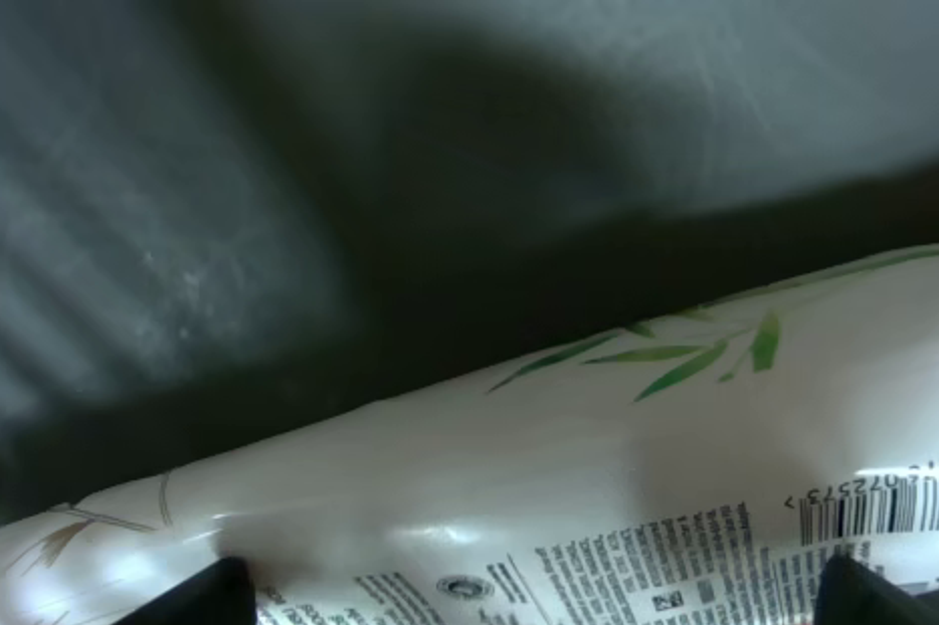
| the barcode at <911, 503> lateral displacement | 2 in to the right |
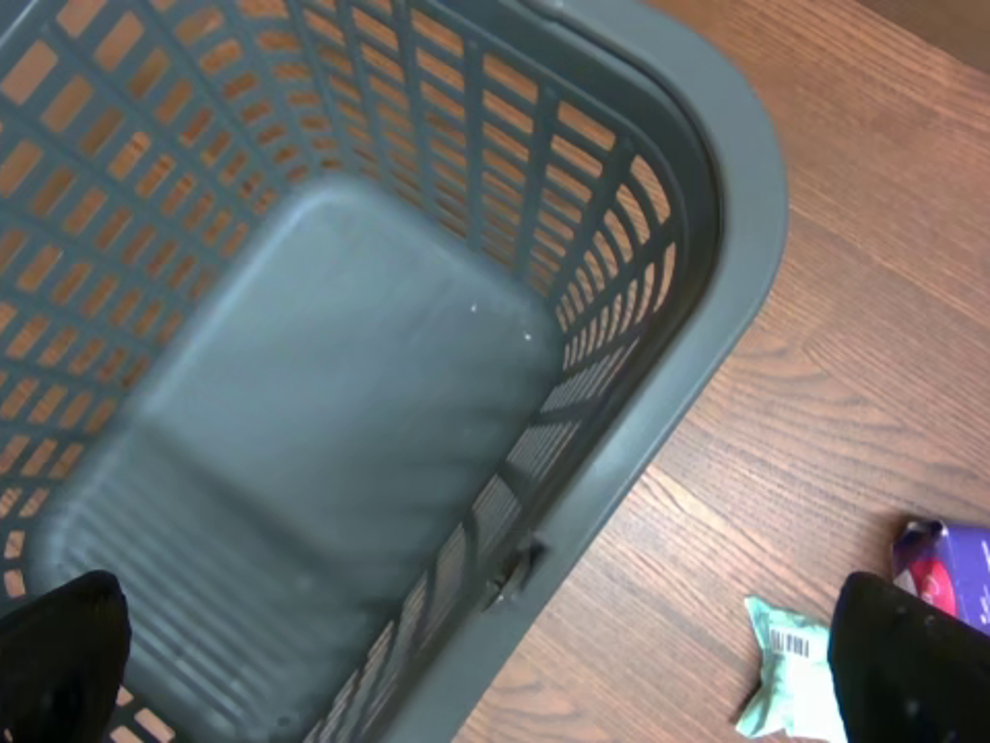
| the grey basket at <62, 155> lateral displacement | 7 in to the left |
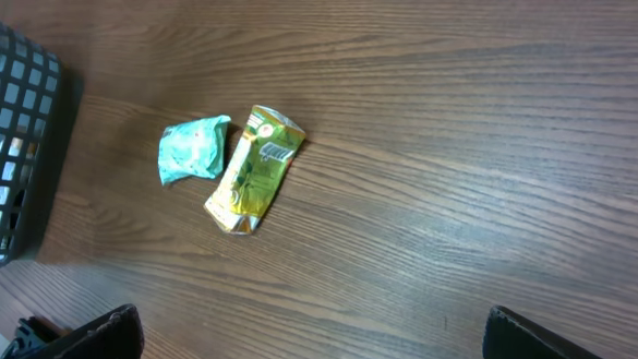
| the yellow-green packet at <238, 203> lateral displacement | 3 in to the left |
